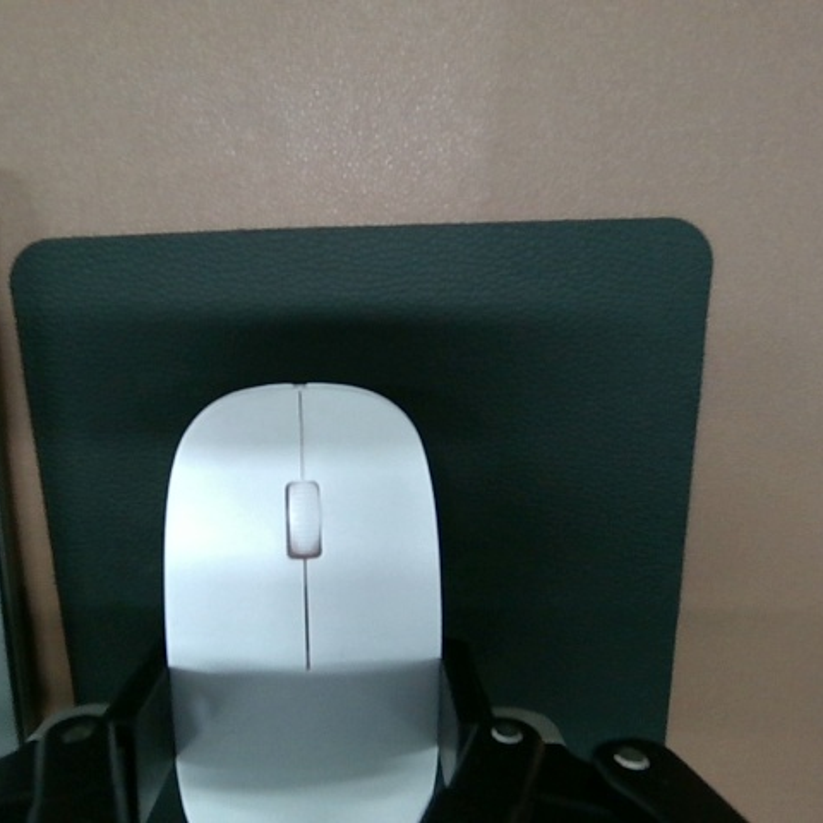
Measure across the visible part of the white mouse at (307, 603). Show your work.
Real size ≈ 5.6 cm
Edges: (165, 603), (439, 603)
Size in pixels = 439 − 165 = 274 px
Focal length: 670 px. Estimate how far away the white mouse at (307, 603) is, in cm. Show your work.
Depth = focal length × real size ÷ size in pixels = 670 × 5.6 ÷ 274 = 13.7 cm
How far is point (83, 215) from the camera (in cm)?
15.1
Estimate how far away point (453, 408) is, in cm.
16.1
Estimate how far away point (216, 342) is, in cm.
15.7
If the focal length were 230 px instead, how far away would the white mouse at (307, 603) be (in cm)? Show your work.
Depth = focal length × real size ÷ size in pixels = 230 × 5.6 ÷ 274 = 4.7 cm
